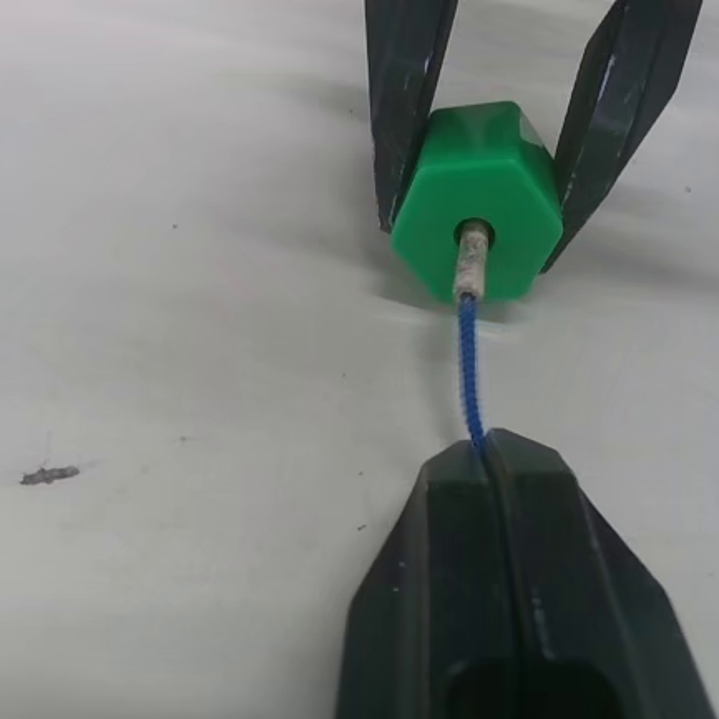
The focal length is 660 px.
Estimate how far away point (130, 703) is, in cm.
7.9
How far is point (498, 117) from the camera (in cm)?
11.4
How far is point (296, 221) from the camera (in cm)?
13.6
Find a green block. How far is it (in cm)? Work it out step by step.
Location: (482, 161)
Edges: (404, 200), (557, 200)
Size in the image = 557 - 404 = 153 px
True size ≈ 2.6 cm
Depth = focal length × true size / size in the image = 660 × 2.6 / 153 = 11.2 cm
